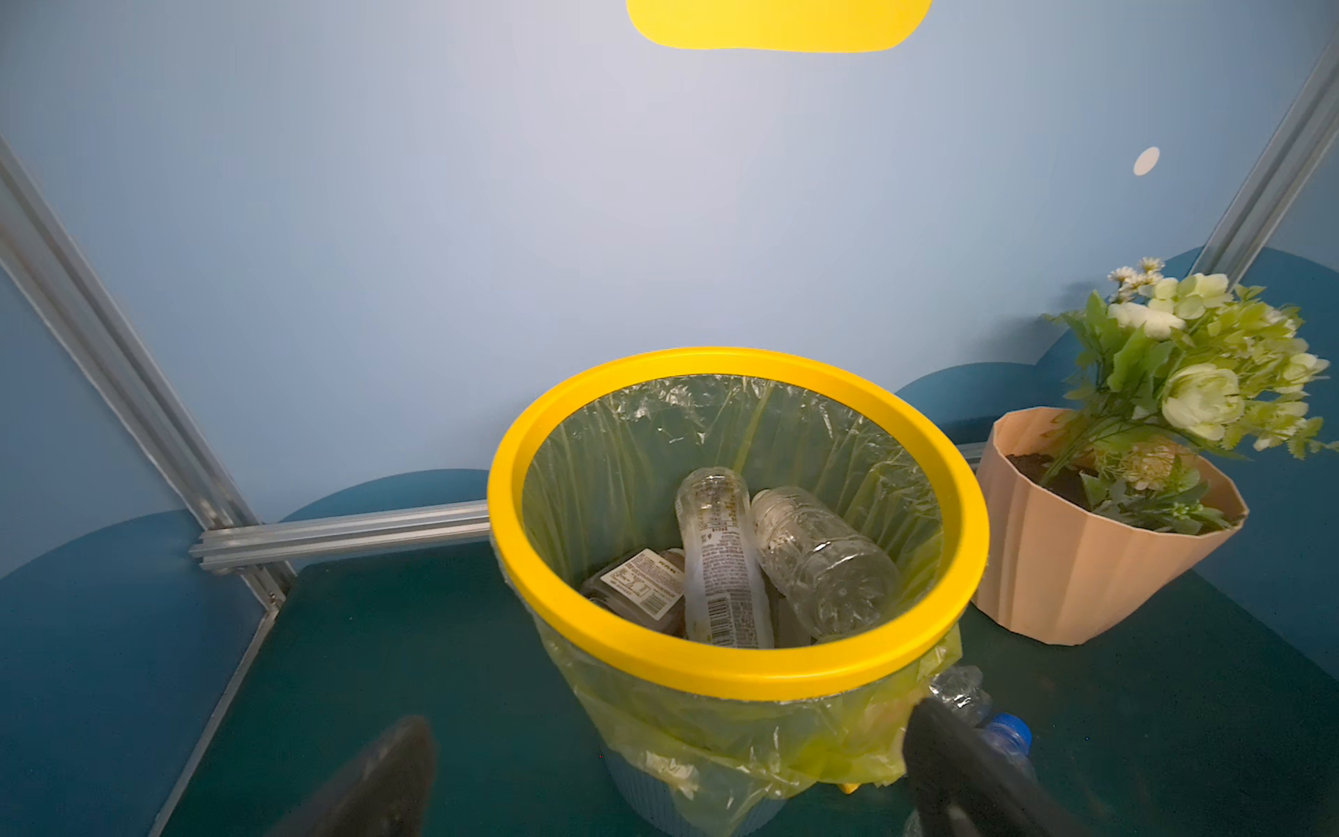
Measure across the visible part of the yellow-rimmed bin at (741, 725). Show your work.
True size ≈ 26.5 cm
Opposite edges: (683, 349), (822, 781)
Apparent size = √((822 − 683)² + (781 − 349)²) = 454 px
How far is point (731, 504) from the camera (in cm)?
37.3
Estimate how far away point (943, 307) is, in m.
0.542
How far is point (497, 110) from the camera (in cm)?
36.9
